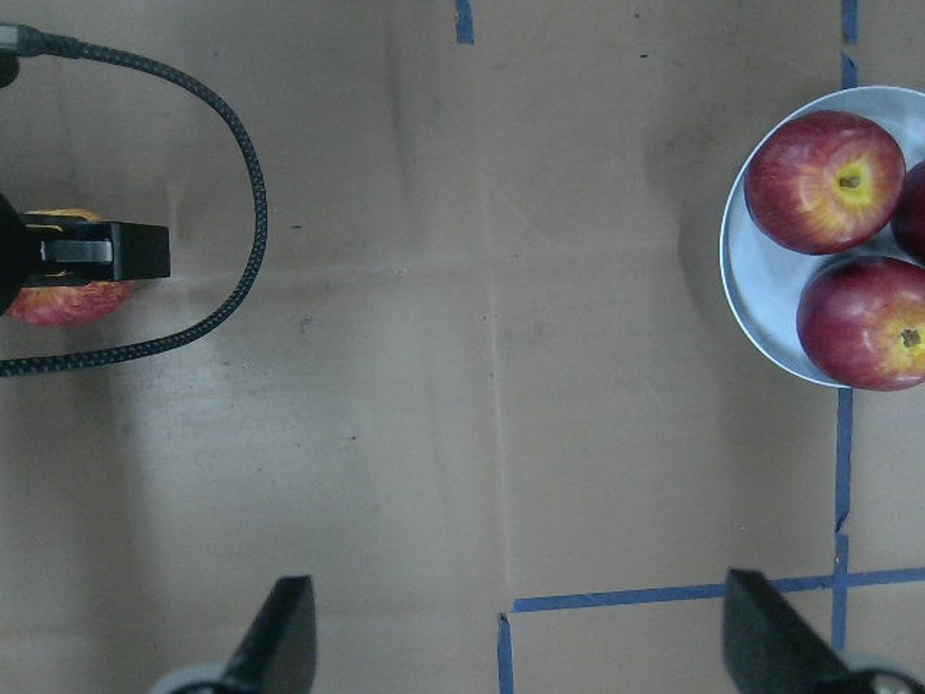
Question: If the goal is to get the apple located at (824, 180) farther from the photo's vertical midline, should I tap its right or left side?
Answer: left

Question: After mirroring the image top-to-bottom, on which side of the gripper, right or left, would the apple sit?
Answer: right

